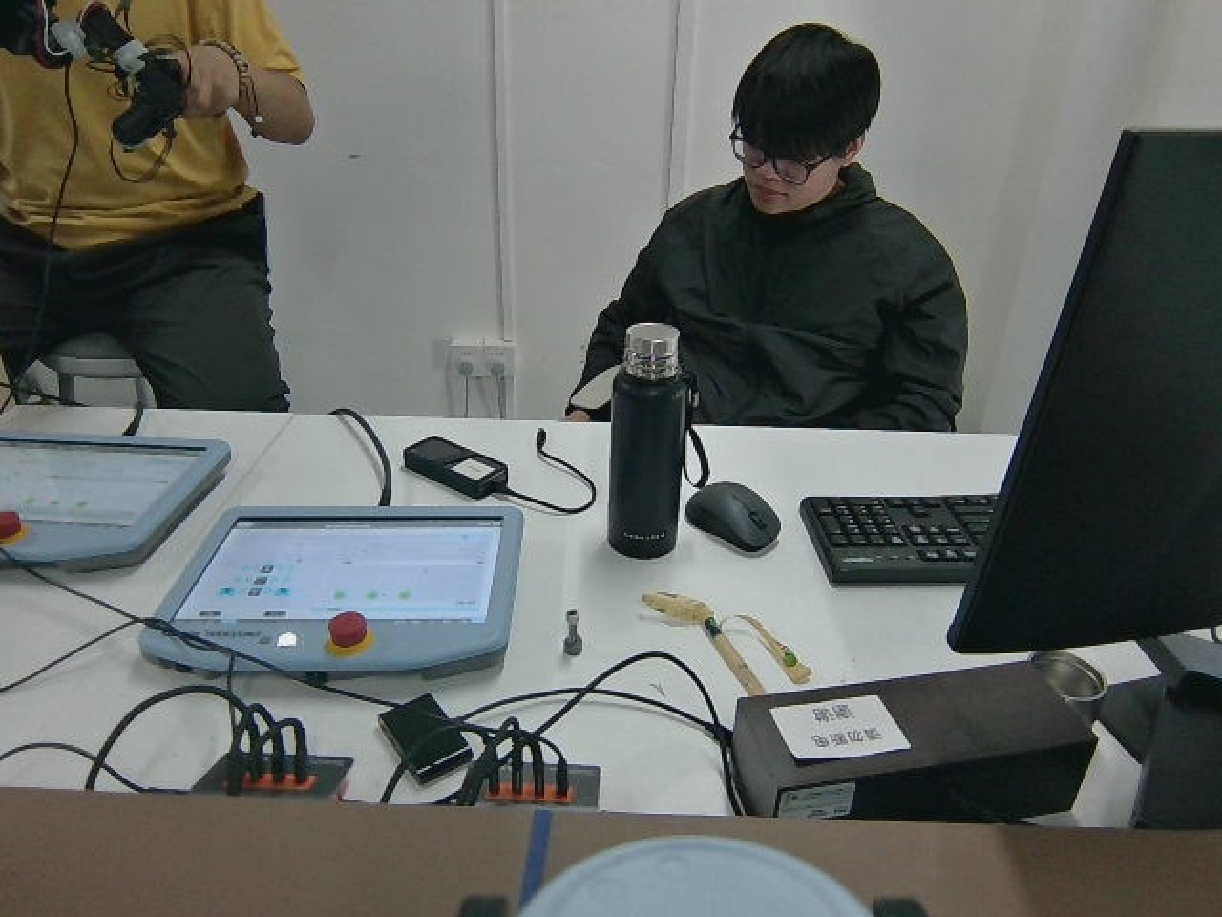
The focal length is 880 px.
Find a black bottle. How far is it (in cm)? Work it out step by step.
Pixel: (652, 386)
Opposite edges: (645, 557), (652, 324)
Size in the image = √((652 − 645)² + (557 − 324)²) = 233 px
Actual size ≈ 22.9 cm
Distance = focal length × actual size / size in the image = 880 × 22.9 / 233 = 86.5 cm
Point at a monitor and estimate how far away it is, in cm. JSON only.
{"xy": [1100, 553], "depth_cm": 52.1}
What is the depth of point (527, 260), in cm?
226.7
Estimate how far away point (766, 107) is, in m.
1.235
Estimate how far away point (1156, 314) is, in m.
0.433
